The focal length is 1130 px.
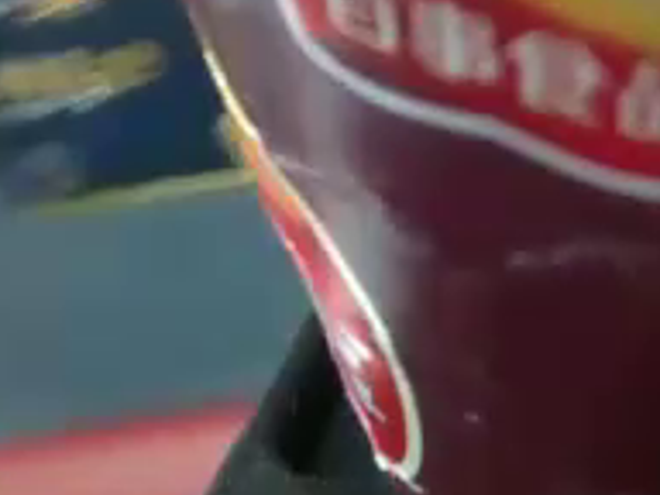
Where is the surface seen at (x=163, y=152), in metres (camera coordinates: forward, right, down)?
(0.457, -0.060, -0.037)

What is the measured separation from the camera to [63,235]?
1.458 ft

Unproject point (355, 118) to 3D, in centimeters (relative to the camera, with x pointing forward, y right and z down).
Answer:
(4.6, 0.1, -0.5)

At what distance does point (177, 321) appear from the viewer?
1.303 ft

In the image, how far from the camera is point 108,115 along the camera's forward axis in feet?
1.473

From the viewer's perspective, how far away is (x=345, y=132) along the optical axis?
0.155 feet

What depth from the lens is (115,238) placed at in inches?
17.18

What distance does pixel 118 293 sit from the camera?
414 millimetres

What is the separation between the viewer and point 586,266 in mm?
47

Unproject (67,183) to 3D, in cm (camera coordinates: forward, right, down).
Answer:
(46.9, -9.7, -2.5)

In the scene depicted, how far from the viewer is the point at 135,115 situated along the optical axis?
44.7 centimetres

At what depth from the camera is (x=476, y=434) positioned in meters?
0.060
